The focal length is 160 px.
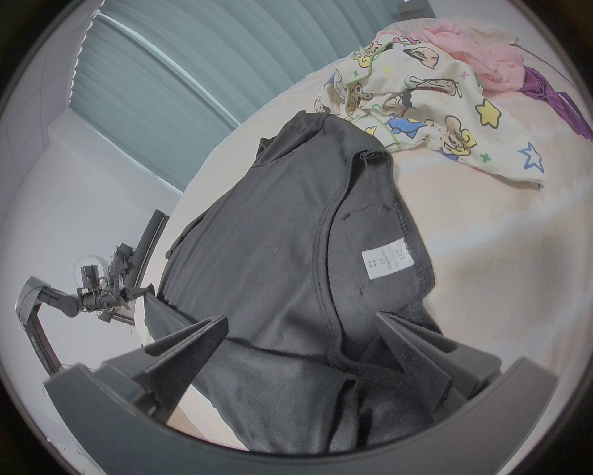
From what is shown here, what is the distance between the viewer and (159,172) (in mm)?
1774

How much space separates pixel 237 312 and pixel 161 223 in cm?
248.3

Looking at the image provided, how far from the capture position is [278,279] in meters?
0.143

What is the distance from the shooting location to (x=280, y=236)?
0.166 metres

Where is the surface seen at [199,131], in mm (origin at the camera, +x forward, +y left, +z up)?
(1365, 1044, 1148)

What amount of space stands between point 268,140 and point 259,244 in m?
0.247

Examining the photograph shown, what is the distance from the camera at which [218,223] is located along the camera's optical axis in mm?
283

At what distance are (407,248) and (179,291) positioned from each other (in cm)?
36.3

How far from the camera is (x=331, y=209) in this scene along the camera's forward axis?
14.2 cm

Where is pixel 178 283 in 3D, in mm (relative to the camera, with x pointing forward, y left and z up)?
(287, 253, -97)

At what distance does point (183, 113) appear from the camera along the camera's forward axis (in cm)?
115.8

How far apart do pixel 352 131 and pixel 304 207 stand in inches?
4.00

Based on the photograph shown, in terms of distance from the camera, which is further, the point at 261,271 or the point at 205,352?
the point at 261,271

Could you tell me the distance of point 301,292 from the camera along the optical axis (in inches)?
4.84

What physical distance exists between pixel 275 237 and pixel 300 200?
4.9 cm

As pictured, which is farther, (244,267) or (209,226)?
(209,226)

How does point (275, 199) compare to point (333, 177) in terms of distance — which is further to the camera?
point (275, 199)

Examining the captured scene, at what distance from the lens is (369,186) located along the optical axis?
0.127 m

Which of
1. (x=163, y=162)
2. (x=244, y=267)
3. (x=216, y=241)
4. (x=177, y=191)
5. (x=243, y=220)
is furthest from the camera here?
(x=177, y=191)

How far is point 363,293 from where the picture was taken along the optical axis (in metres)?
0.097

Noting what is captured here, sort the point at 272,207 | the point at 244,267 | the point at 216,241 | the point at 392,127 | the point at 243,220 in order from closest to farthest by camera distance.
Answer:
the point at 392,127, the point at 244,267, the point at 272,207, the point at 243,220, the point at 216,241

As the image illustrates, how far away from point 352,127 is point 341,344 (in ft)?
0.689

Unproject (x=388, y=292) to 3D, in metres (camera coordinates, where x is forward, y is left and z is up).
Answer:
(0.089, -0.057, -0.034)
